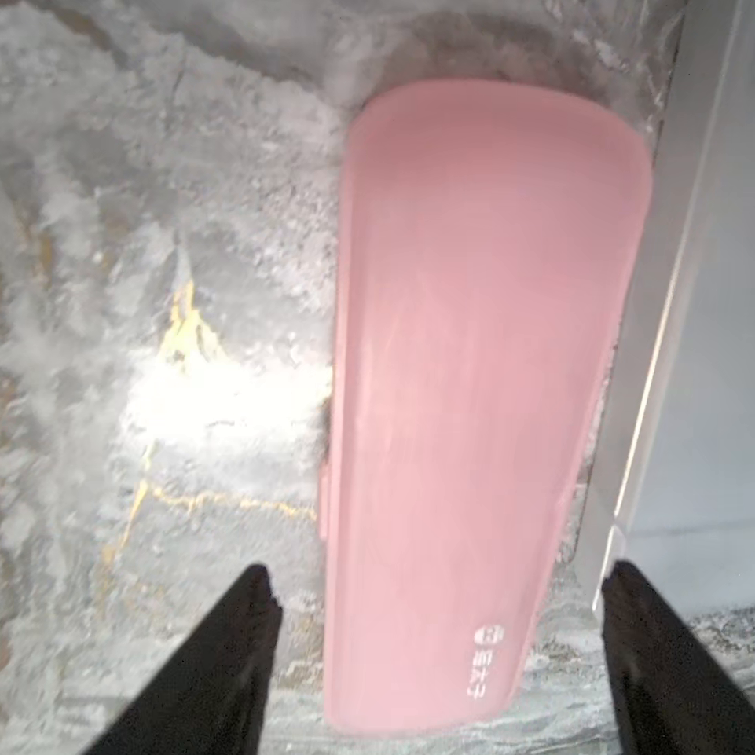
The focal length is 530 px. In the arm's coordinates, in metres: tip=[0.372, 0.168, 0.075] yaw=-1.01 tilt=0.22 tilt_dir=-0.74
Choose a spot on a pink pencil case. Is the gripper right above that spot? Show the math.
Pink pencil case: pixel (479, 365)
Spot straight below the gripper: (411, 431)
Error right in the image ≈ 0.017 m
Error up in the image ≈ 0.018 m
Image right, in the arm's axes = (cos(yaw), sin(yaw)) = (cos(-1.01), sin(-1.01)) = (0.532, -0.847)
Image up, in the arm's axes = (-sin(yaw), cos(yaw)) = (0.847, 0.532)
Move = error right × image right + error up × image up = 0.017 × (0.532, -0.847) + 0.018 × (0.847, 0.532) = (0.024, -0.005) m
Goal = tip + move = (0.372, 0.168) + (0.024, -0.005) = (0.396, 0.163) m
Distance to move = √(0.024² + (-0.005)²) = 0.025 m
Lined up (within 0.02 m)? 0.025 ≥ 0.02, so no
